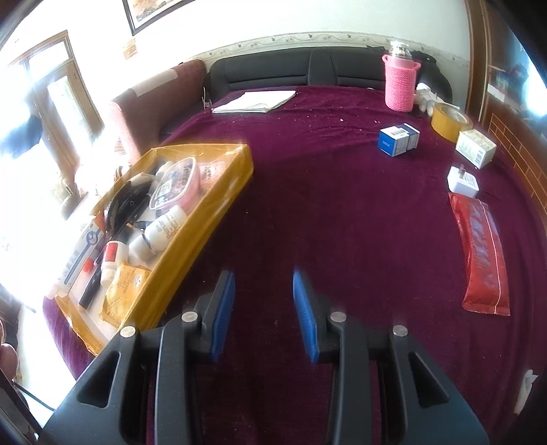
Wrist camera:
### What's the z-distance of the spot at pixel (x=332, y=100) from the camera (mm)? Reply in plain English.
The estimated depth of the spot at pixel (x=332, y=100) from the camera is 453mm.

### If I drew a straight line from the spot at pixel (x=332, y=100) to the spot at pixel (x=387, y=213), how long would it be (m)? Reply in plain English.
Straight-line distance, the spot at pixel (x=332, y=100) to the spot at pixel (x=387, y=213): 0.395m.

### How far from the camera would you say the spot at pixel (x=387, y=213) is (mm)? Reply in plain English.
The estimated depth of the spot at pixel (x=387, y=213) from the camera is 208mm.

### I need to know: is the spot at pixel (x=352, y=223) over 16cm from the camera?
yes

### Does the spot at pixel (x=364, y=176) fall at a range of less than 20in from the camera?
yes

